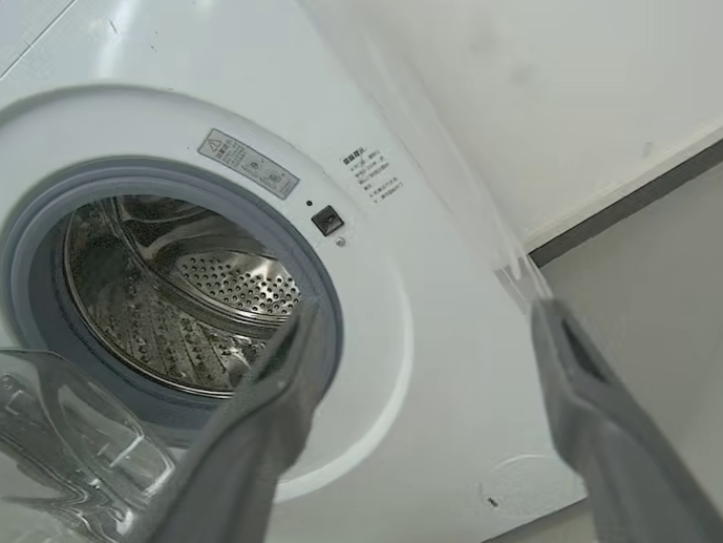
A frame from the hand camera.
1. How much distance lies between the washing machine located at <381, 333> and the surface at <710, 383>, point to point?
Approx. 45.3 cm.
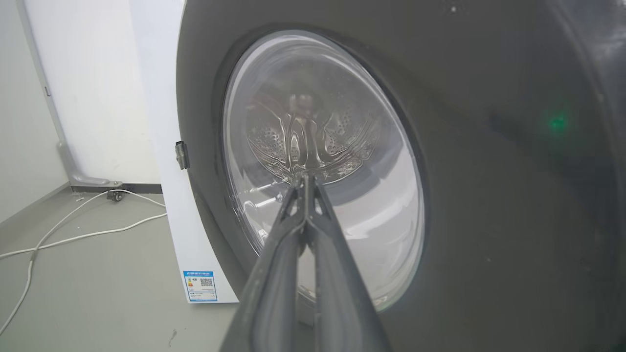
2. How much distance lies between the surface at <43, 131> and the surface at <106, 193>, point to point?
Approx. 33.0 cm.
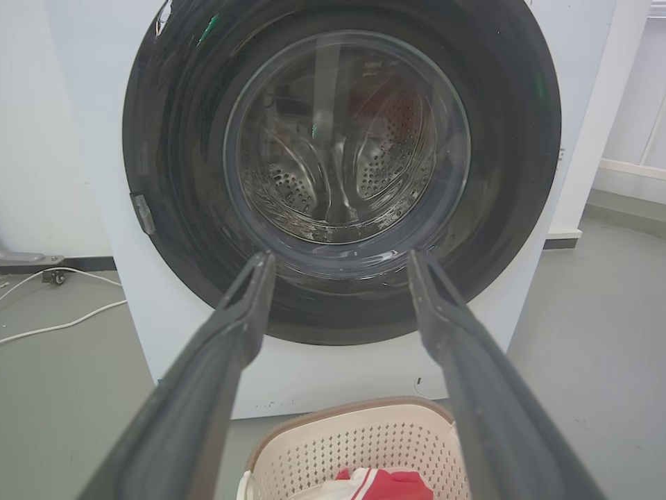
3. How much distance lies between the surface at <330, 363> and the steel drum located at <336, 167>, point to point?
Approx. 31.9 cm.
